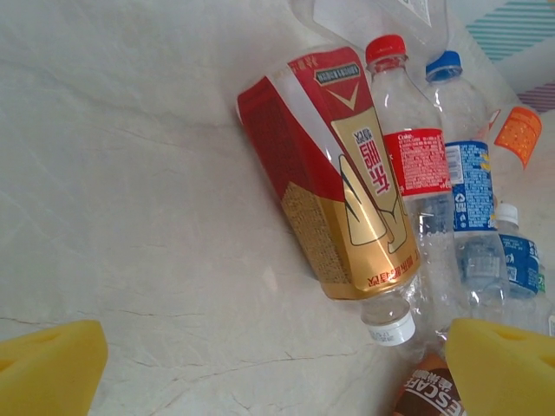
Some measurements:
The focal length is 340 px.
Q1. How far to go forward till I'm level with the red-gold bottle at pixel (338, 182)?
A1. In the pointing direction, the distance still to close between the jaws and the red-gold bottle at pixel (338, 182) is 9.7cm.

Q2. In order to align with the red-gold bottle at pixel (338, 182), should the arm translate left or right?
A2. To bring the tool in line with the red-gold bottle at pixel (338, 182), nudge it right.

